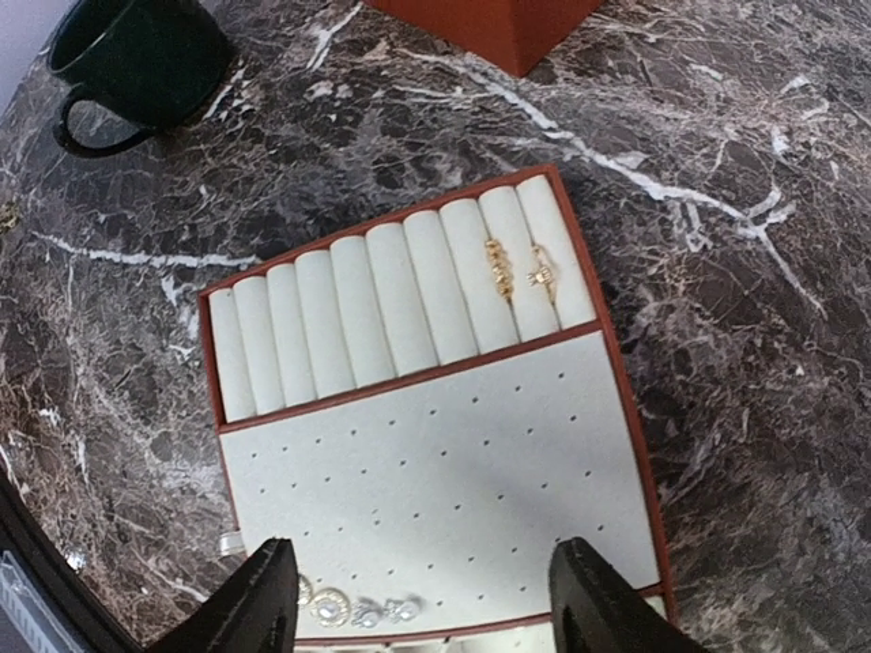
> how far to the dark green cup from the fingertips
Around 257 millimeters
